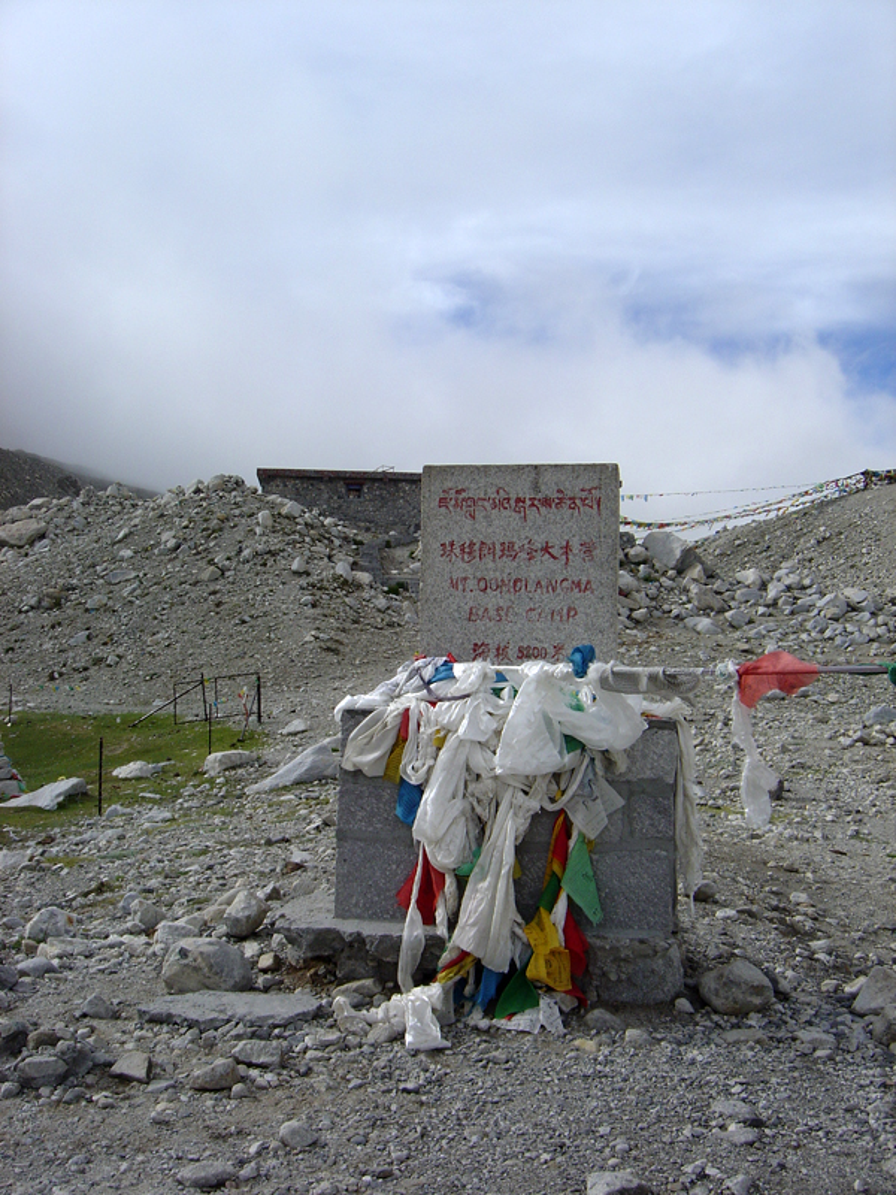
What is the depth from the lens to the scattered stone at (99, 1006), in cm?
452.0
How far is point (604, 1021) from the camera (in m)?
4.41
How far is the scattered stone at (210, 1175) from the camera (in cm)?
316.0
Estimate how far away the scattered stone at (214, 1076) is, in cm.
383.2
